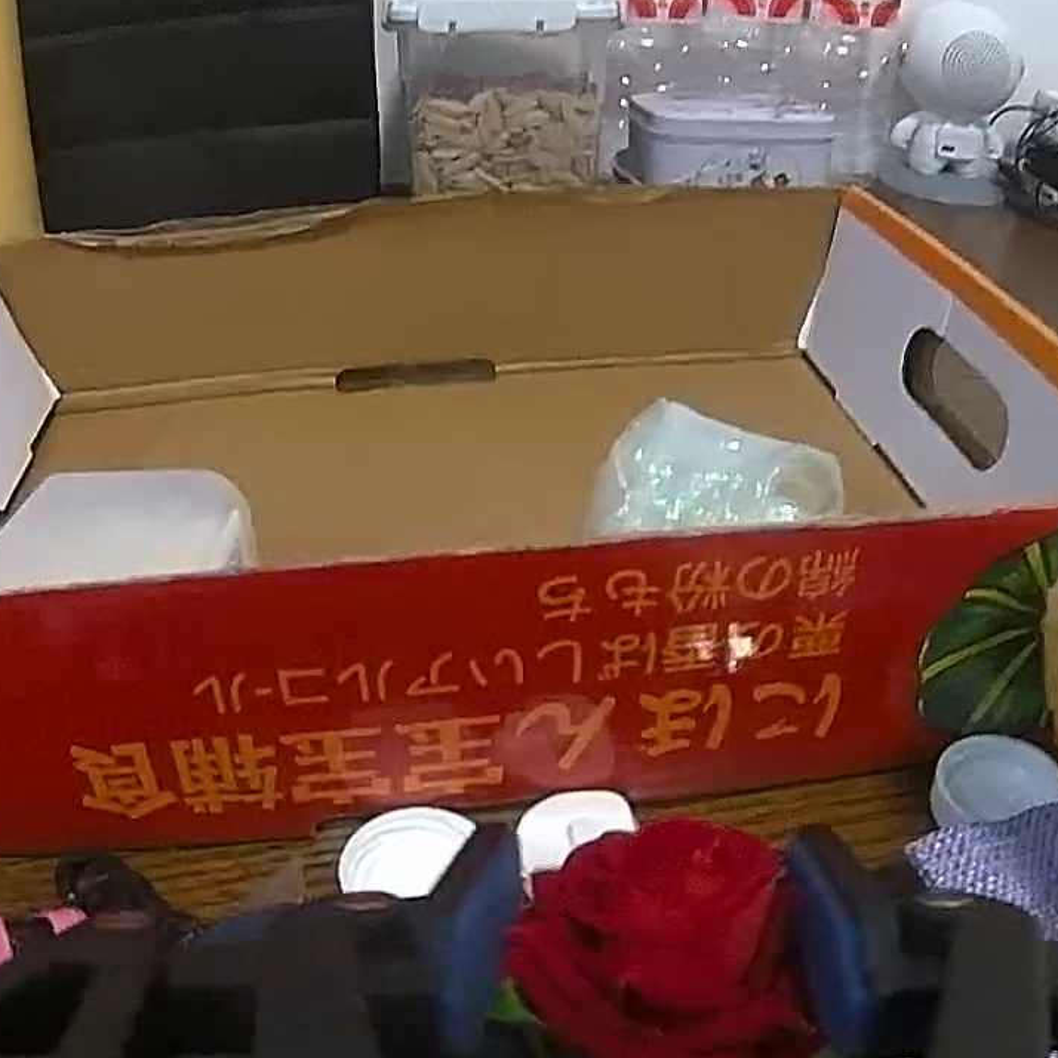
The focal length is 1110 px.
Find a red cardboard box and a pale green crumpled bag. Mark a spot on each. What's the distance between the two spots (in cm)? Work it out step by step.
Red cardboard box: pixel (311, 732), depth ≈ 19.8 cm
Pale green crumpled bag: pixel (712, 473), depth ≈ 23.8 cm
Offset across the image ≈ 9.2 cm
Depth offset = 23.8 - 19.8 = 4.0 cm
Total distance = √(offset across the image² + depth offset²) = √(9.2² + 4.0²) = 10.0 cm
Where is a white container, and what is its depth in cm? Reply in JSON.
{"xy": [119, 525], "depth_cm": 24.0}
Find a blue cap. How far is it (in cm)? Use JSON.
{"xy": [1000, 784], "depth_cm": 22.9}
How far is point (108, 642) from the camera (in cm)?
17.5
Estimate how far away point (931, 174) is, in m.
0.677
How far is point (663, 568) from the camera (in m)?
0.193
